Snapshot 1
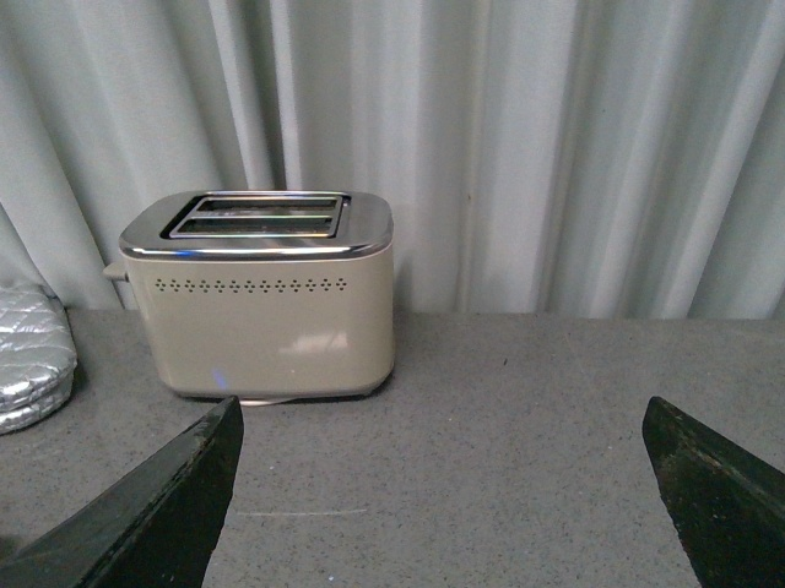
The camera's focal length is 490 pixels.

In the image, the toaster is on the left.
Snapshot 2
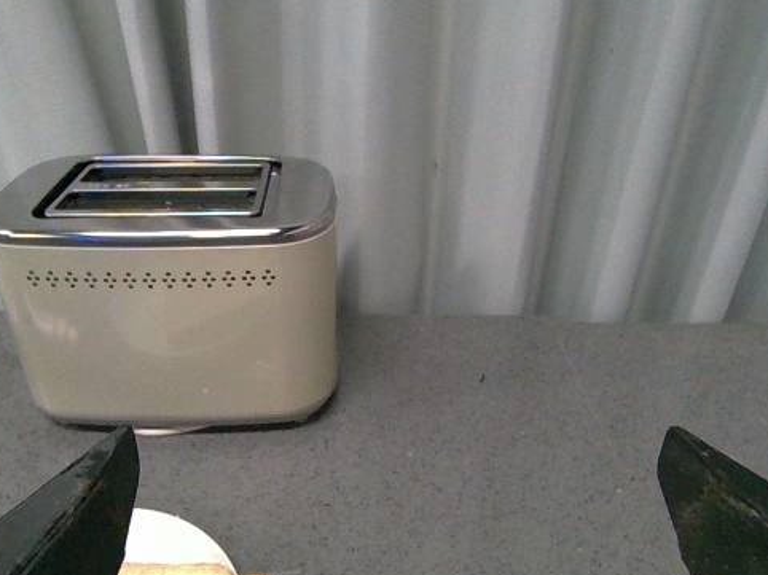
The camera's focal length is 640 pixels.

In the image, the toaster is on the left.
